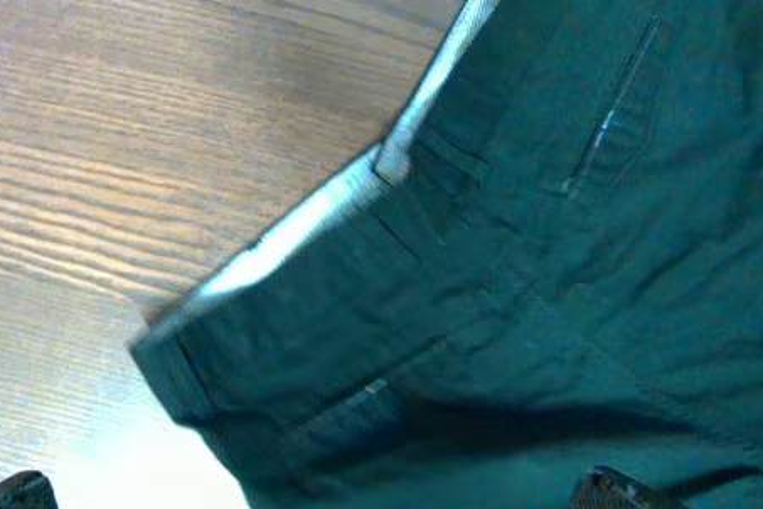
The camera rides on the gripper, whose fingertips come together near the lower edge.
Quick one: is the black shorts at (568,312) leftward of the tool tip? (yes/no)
No.
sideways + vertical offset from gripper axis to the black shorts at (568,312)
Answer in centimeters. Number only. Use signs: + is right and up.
16.1, -8.6
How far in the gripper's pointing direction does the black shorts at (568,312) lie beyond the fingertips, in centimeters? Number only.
24.0
